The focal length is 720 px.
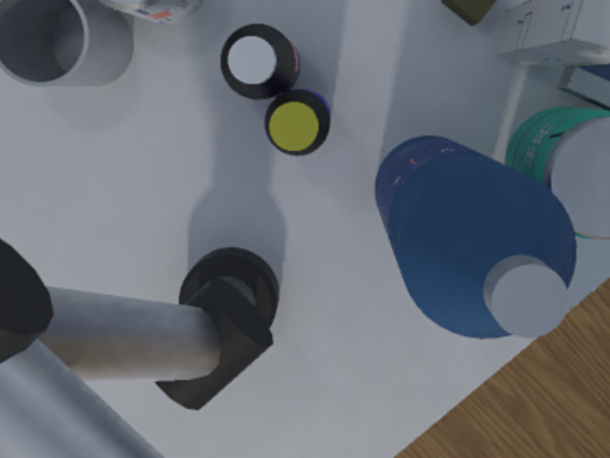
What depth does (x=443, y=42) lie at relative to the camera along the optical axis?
0.565 meters

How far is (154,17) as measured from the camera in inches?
20.32

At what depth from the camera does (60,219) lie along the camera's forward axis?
0.606 metres

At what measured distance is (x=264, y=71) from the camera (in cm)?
45.8

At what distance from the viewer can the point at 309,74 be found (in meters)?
0.574

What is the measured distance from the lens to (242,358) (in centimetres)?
46.8

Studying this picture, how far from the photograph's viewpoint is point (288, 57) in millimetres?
484

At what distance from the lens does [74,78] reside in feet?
1.604

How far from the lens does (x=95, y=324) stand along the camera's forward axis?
0.345m
